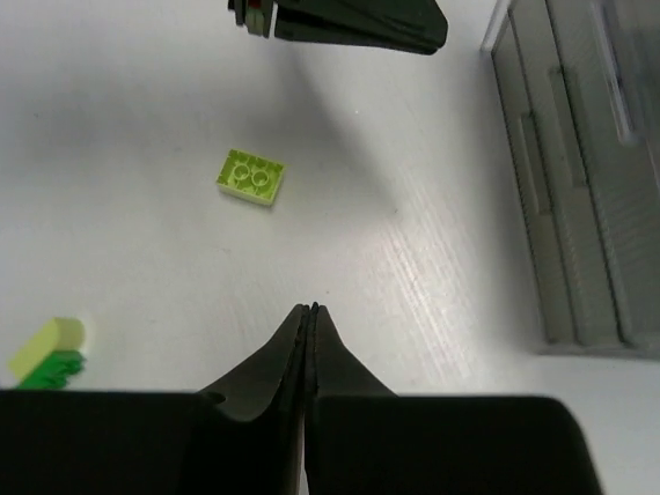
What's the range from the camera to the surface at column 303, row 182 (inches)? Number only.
14.4
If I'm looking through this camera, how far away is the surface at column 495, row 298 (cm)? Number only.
33.2
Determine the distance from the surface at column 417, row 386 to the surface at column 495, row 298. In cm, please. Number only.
8.6
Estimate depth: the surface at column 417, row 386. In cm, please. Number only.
32.3
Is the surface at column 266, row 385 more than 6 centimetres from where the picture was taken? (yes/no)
Yes
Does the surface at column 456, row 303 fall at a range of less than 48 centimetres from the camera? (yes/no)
Yes
